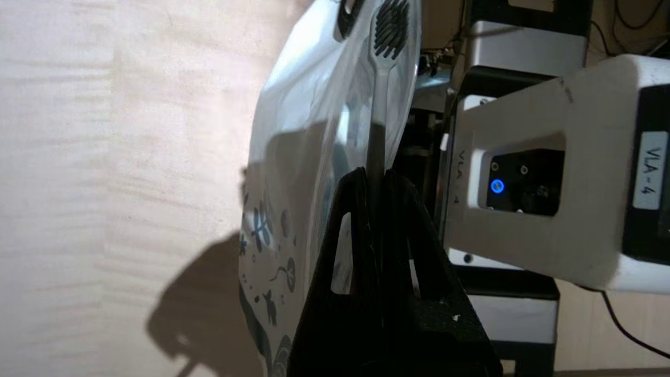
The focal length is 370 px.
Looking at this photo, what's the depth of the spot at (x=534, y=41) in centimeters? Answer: The spot at (x=534, y=41) appears at a camera distance of 41.8 cm.
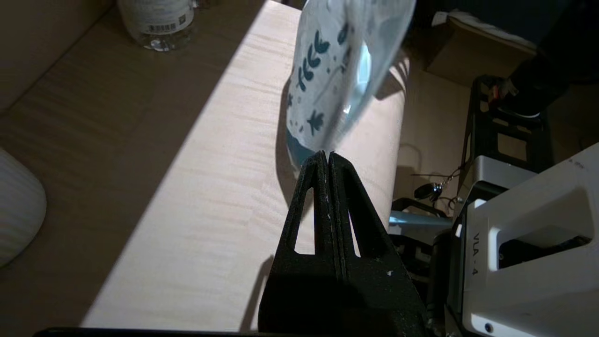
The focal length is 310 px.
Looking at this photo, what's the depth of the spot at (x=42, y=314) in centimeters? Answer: The spot at (x=42, y=314) appears at a camera distance of 19.9 cm.
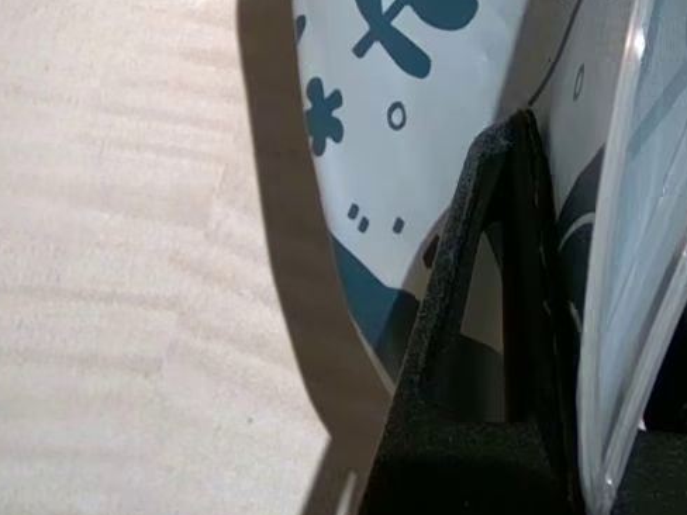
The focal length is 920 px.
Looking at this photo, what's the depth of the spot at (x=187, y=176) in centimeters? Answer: The spot at (x=187, y=176) appears at a camera distance of 21.8 cm.
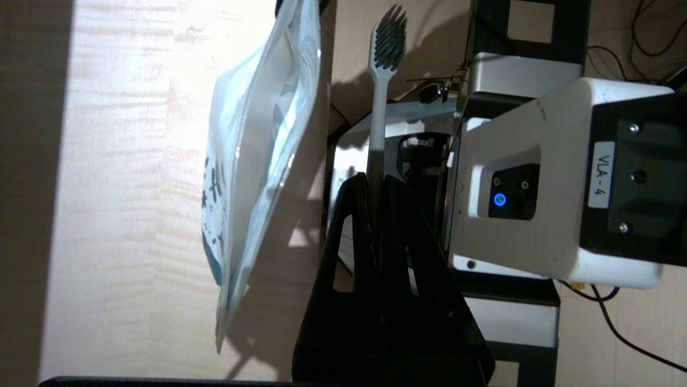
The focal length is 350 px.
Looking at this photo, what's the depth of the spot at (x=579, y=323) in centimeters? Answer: The spot at (x=579, y=323) appears at a camera distance of 109.5 cm.
